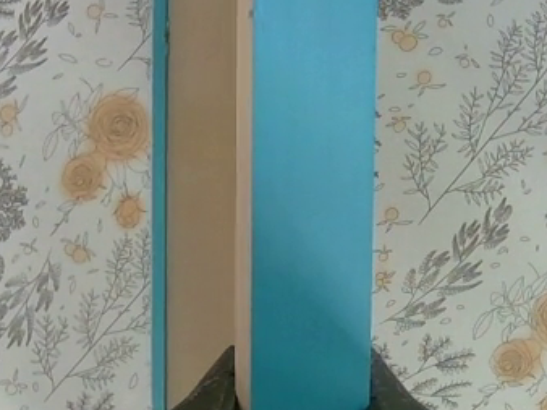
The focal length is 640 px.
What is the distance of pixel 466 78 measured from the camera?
403 millimetres

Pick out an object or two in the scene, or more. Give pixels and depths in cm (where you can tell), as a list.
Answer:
- blue bar (314, 132): 8.9 cm
- wood-coloured back strip (206, 132)

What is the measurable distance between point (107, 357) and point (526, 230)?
0.29m

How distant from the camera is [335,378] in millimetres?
91

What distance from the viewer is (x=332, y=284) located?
0.295 ft

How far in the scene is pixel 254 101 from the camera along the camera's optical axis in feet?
0.29

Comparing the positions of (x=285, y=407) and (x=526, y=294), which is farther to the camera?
(x=526, y=294)

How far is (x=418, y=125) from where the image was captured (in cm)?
40.6

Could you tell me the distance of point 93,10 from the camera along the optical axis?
43.9cm

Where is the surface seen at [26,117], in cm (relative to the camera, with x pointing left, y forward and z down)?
(16.5, 44.3, -5.7)

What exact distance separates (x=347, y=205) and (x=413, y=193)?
323 mm

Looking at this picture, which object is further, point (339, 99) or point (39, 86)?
point (39, 86)

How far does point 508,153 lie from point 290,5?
34.1 cm

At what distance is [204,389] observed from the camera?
0.11 m

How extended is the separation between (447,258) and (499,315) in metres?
0.05

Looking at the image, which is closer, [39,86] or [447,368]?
[447,368]

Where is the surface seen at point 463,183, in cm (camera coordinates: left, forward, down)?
(-12.1, 40.0, -1.3)

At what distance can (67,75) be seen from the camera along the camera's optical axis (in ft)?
1.44
